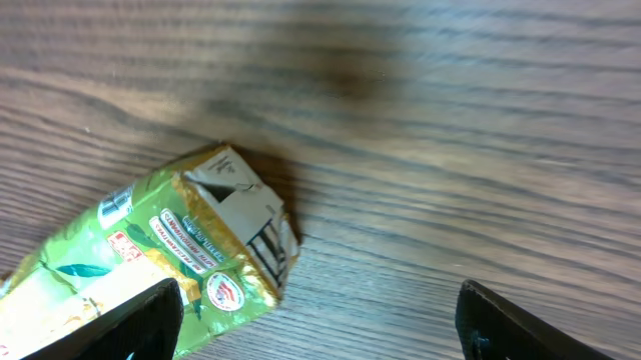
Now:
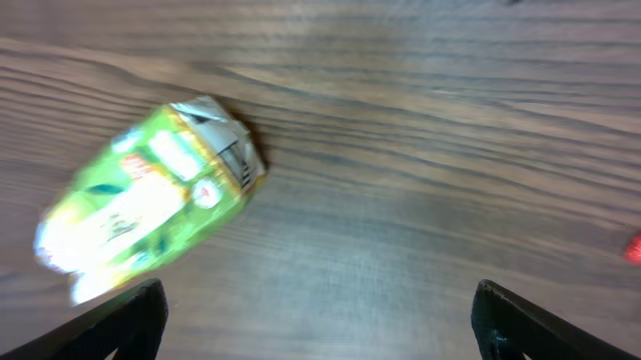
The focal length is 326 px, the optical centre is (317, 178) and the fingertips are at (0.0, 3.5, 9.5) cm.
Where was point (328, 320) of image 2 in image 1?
out of view
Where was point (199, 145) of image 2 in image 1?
[221, 233]
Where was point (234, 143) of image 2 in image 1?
[268, 223]
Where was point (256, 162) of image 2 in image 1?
[291, 241]
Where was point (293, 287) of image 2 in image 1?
out of view
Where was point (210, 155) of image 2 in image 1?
[237, 246]
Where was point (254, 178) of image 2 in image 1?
[288, 262]
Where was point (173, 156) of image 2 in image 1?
[183, 243]
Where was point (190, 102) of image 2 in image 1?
[209, 164]
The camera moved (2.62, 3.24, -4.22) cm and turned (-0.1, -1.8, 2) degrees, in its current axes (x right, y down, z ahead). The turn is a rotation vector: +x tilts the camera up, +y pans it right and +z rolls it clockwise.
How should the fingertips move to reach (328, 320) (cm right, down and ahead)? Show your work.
Match in image 1: out of view, so can't triangulate
Estimated depth ≈ 21.1 cm
Right of the camera = (x - centre x) * depth / focal length = (328 - 317) * 21.1 / 326 = 0.7 cm
Down from the camera = (y - centre y) * depth / focal length = (320 - 178) * 21.1 / 326 = 9.2 cm
Offset = (right, down, depth) - fingertips = (0.7, 9.2, 21.1) - (0.0, 3.5, 9.5) = (0.7, 5.7, 11.6) cm
Between the fingers? no
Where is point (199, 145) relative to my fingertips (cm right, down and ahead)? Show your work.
Match in image 1: (221, 233)
Lens distortion: small
Without the rotation = (221, 233) rotated by (0.1, 1.8, -2) degrees = (234, 235)
Disparity in y = 235 - 145 = 90 px
Pixels from centre = 235 - 178 = 57 px
Depth = (focal length * move down - pixels from centre * move ahead) / disparity = (326 * 3.24 - 57 * (-4.22)) / 90 = (1056.24 - (-240.54)) / 90 = 1296.78 / 90 = 14.4 cm
Right of the camera = (x - centre x) * depth / focal length = (199 - 317) * 14.4 / 326 = -5.2 cm
Down from the camera = (y - centre y) * depth / focal length = (145 - 178) * 14.4 / 326 = -1.5 cm
Offset = (right, down, depth) - fingertips = (-5.2, -1.5, 14.4) - (0.0, 3.5, 9.5) = (-5.2, -5.0, 4.9) cm
Between the fingers? no
